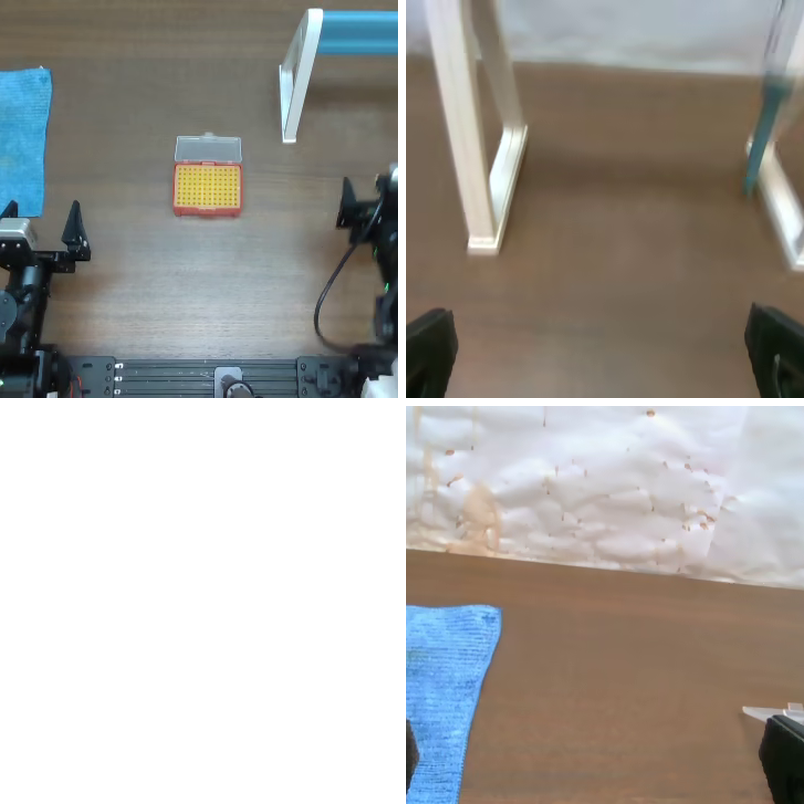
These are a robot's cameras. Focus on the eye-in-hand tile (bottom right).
> Given the spot at [783, 668] and the wall at [598, 483], return the one closer to the camera.
the spot at [783, 668]
> Estimate the camera's range to the spot at [501, 676]. Round it.
36 cm
> How far does the camera sit from the spot at [625, 474]? Round it.
57 cm
> The spot at [735, 691] is how far from the camera? Round it.
40 cm
> depth of the spot at [479, 584] relative to the spot at [786, 707], how much more
Round it.
12 cm
> Based on this photo, what's the distance between the wall at [598, 483] and the spot at [735, 691]? Round it.
37 cm
> How far is the spot at [501, 676] to the spot at [593, 553]? Round it.
33 cm
> Find the distance between the spot at [593, 553] and the camera. Round it.
63 cm
